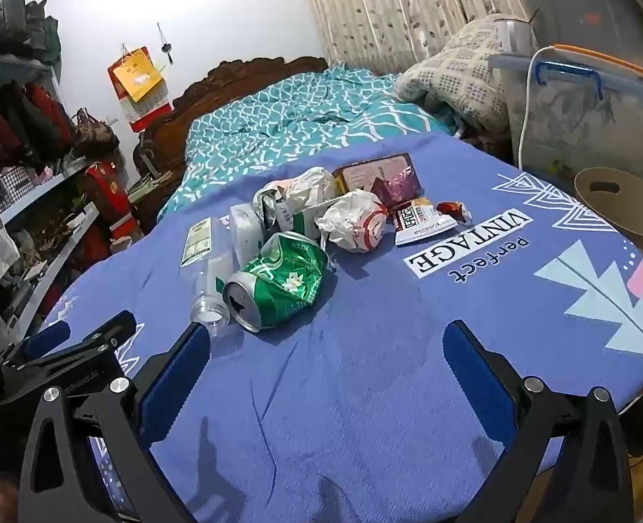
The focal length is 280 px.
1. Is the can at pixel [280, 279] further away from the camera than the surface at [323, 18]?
No
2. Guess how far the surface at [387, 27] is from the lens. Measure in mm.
Around 1275 millimetres.
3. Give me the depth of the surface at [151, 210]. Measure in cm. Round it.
The surface at [151, 210] sits about 173 centimetres away.
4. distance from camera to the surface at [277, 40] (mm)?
Roughly 1832 millimetres.
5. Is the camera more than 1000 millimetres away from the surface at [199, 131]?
Yes
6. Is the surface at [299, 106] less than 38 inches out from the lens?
No
